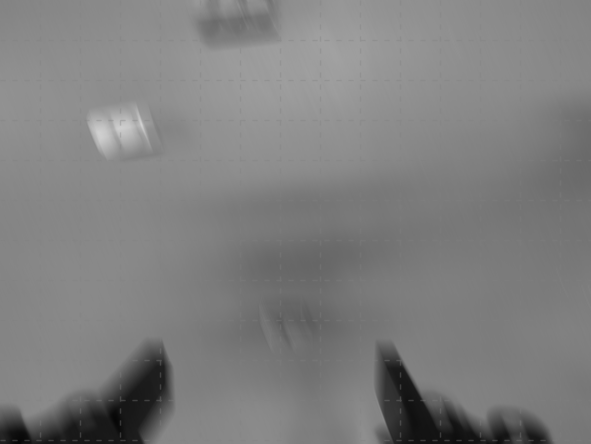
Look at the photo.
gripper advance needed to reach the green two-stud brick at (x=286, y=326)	34.3 centimetres
